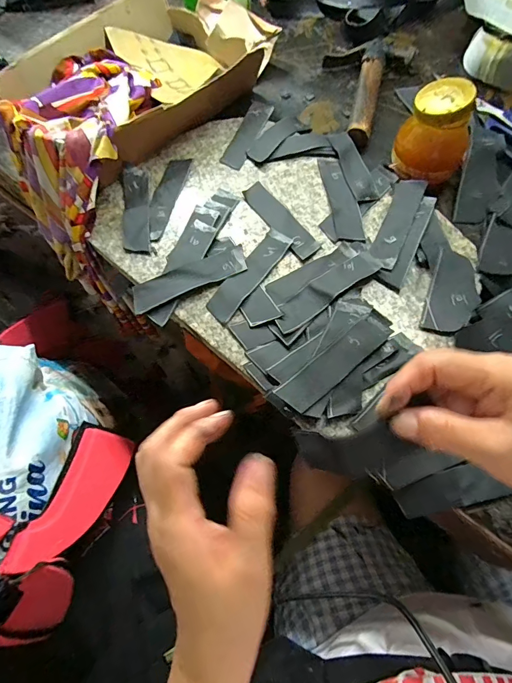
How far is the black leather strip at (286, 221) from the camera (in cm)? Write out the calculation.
Endpoints: (250, 187), (313, 255)
Actual size ≈ 10.0 cm
Apparent size = sqrt((313 - 250)^2 + (255 - 187)^2) = 93 px
Focal length ≈ 390 px
Distance = focal length * actual size / apparent size = 390 * 10.0 / 93 = 41.9 cm
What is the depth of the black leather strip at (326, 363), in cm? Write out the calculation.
Endpoints: (286, 404), (386, 321)
Actual size ≈ 11.3 cm
Apparent size = sqrt((386 - 286)^2 + (404 - 321)^2) = 130 px
Distance = focal length * actual size / apparent size = 390 * 11.3 / 130 = 33.9 cm
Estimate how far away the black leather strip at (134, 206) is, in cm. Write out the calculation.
Endpoints: (134, 167), (137, 253)
Actual size ≈ 9.6 cm
Apparent size = sqrt((137 - 134)^2 + (253 - 167)^2) = 86 px
Distance = focal length * actual size / apparent size = 390 * 9.6 / 86 = 43.5 cm
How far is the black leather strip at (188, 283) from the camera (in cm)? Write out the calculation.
Endpoints: (133, 302), (243, 255)
Actual size ≈ 11.9 cm
Apparent size = sqrt((243 - 133)^2 + (302 - 255)^2) = 120 px
Distance = focal length * actual size / apparent size = 390 * 11.9 / 120 = 38.7 cm
